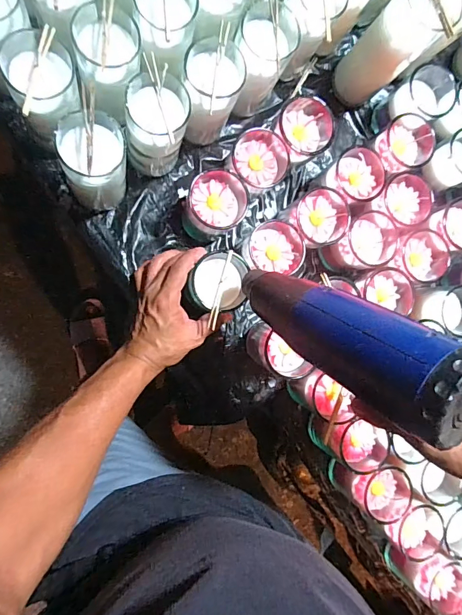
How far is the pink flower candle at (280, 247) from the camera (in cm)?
52.6
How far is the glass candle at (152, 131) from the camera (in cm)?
45.9
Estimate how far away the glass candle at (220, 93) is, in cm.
46.6
